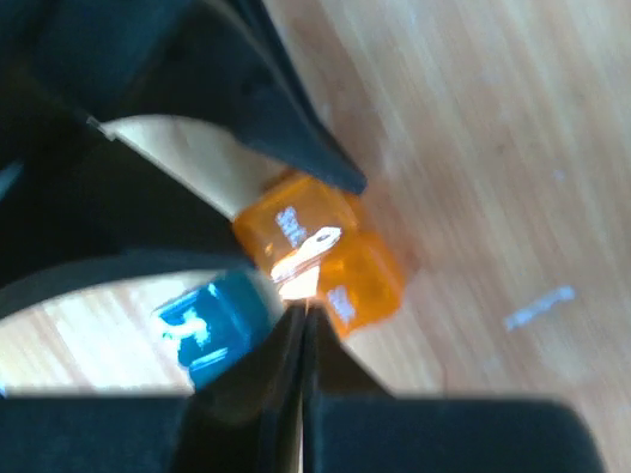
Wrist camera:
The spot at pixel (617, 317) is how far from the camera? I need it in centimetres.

The spot at pixel (617, 317) has a depth from the camera of 15.7 cm.

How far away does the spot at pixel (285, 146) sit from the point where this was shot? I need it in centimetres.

The camera's distance to the spot at pixel (285, 146) comes out to 12.0 cm.

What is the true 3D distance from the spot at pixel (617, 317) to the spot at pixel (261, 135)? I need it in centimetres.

The 3D distance between the spot at pixel (617, 317) and the spot at pixel (261, 135) comes to 13.7 cm.

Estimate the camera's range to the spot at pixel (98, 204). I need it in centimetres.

As far as I can tell, the spot at pixel (98, 204) is 12.5 cm from the camera.

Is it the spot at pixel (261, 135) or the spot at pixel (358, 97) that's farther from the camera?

Depth comparison of the spot at pixel (261, 135) and the spot at pixel (358, 97): the farther is the spot at pixel (358, 97).

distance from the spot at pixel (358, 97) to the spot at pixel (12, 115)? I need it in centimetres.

The spot at pixel (358, 97) and the spot at pixel (12, 115) are 11.3 cm apart.

